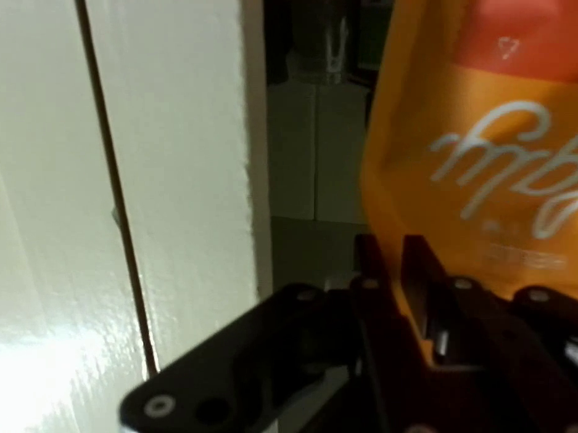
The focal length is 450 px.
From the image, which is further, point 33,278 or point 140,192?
point 33,278

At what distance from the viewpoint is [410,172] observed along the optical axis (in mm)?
166

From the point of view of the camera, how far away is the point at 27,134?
150mm

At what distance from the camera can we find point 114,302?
17.5 centimetres

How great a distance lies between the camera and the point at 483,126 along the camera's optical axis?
5.90 inches

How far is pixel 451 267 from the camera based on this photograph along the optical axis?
17.0cm

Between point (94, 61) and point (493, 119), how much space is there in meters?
0.126

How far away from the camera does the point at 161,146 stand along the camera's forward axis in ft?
0.462

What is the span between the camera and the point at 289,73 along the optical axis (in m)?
0.391

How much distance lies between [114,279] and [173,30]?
0.093m

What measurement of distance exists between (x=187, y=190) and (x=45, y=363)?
0.382 feet

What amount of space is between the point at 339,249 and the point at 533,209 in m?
0.322

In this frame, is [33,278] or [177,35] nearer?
[177,35]

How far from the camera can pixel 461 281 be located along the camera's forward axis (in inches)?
4.98

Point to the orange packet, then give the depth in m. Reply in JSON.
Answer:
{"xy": [525, 178], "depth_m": 0.153}

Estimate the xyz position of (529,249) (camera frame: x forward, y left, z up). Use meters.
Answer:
(0.161, -0.087, -0.012)

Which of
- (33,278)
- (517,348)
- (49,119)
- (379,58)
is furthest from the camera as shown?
(379,58)

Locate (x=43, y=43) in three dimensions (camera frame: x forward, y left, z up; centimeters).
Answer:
(13.5, 7.2, 5.1)
